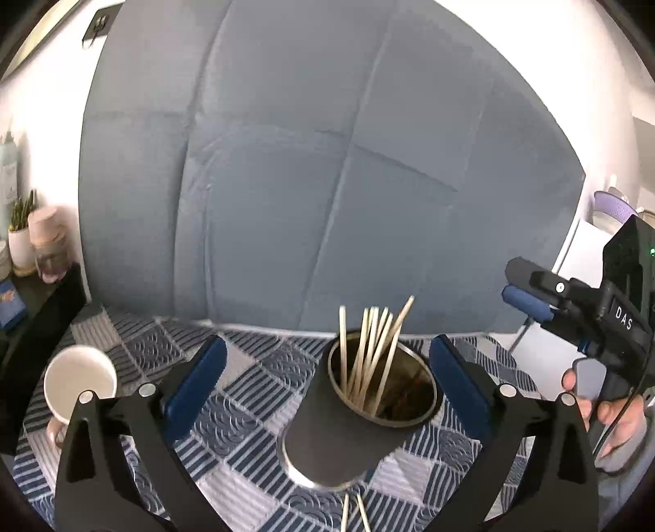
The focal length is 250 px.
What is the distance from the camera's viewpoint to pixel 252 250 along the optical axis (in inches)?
12.98

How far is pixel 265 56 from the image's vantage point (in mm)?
209

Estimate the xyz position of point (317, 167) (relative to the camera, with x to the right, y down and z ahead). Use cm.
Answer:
(-1.2, -12.4, 29.4)

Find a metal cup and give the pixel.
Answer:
[381,413]

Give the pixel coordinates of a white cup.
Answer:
(78,381)

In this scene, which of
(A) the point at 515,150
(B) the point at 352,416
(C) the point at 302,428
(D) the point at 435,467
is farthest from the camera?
(A) the point at 515,150

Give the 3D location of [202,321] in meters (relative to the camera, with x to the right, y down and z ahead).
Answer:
(-0.203, 0.088, 0.369)

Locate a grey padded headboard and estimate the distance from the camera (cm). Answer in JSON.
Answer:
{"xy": [328, 184], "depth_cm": 30.8}

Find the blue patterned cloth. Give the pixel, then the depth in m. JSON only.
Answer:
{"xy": [254, 393], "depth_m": 0.296}

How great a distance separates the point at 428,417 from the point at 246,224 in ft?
0.959

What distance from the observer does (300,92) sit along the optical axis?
243 mm

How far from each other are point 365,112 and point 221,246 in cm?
25.6

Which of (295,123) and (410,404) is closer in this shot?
(410,404)

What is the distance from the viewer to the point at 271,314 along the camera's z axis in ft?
1.293

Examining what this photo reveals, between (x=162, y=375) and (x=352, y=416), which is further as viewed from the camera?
(x=162, y=375)

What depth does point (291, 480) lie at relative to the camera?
7.95 inches

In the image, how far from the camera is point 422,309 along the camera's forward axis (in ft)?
1.560

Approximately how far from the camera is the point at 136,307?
0.323 m

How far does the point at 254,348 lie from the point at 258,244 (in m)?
0.163

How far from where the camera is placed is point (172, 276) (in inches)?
12.52

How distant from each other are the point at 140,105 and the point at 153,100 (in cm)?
2.0
